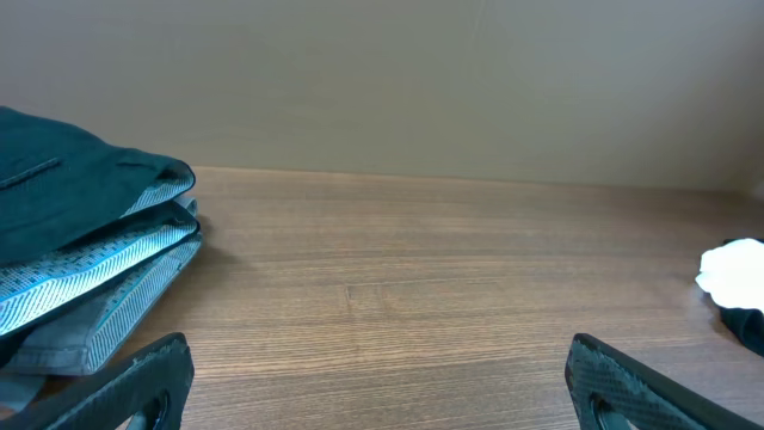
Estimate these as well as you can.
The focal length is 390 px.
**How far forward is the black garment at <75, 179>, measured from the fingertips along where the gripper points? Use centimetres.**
Roughly 20.9 cm ahead of the tips.

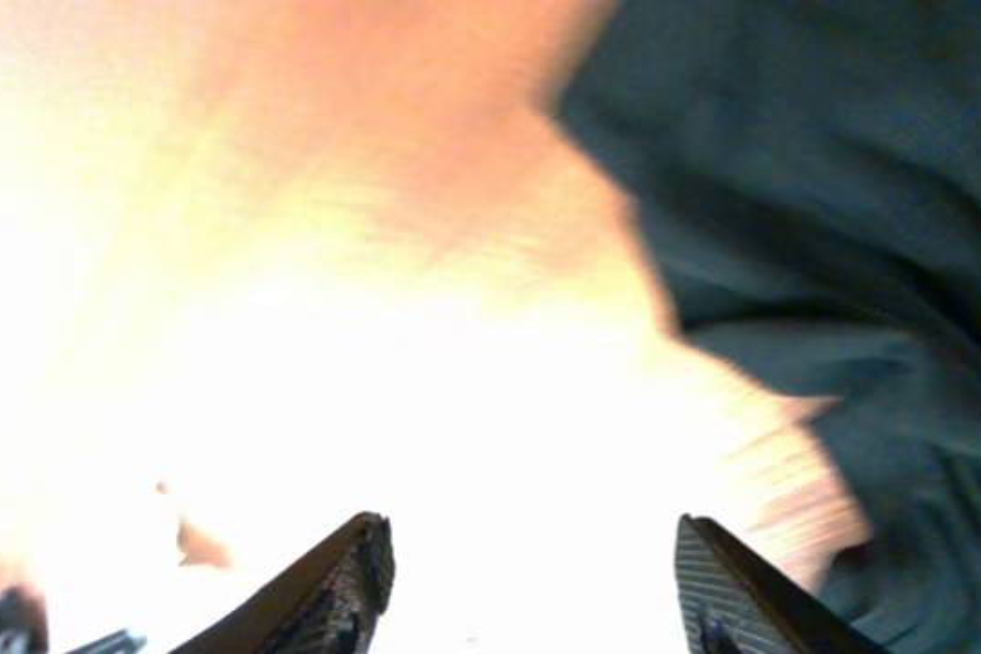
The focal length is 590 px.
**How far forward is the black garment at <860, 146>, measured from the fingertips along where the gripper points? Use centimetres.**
Roughly 13.9 cm ahead of the tips.

